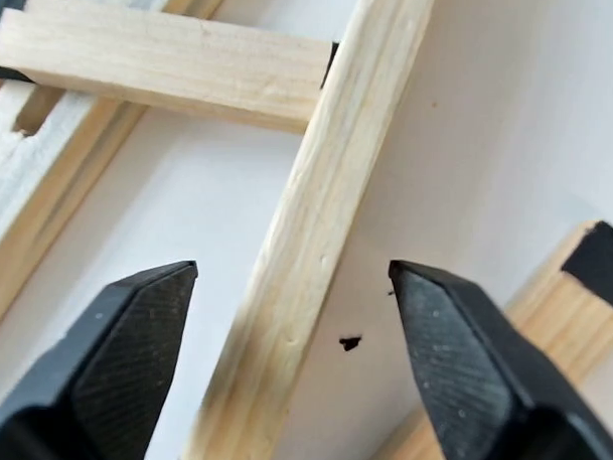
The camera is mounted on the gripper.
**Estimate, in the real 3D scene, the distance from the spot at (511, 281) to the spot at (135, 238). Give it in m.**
~0.146 metres.

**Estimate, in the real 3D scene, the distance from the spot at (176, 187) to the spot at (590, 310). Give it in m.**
~0.153 metres.

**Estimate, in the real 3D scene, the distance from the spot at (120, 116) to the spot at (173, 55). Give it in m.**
~0.040 metres.

